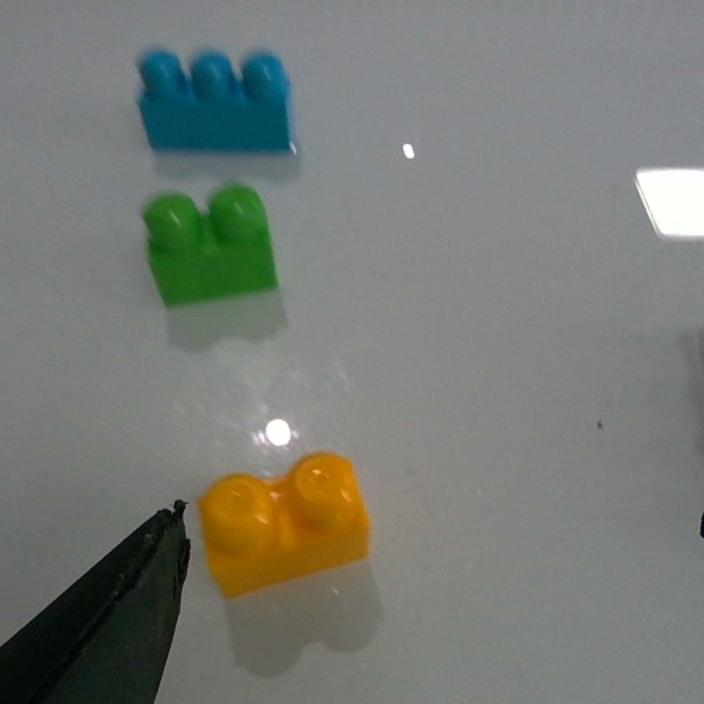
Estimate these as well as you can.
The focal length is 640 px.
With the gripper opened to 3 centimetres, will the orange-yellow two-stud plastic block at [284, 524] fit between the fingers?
no

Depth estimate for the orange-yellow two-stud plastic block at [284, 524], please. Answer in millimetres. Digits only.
238

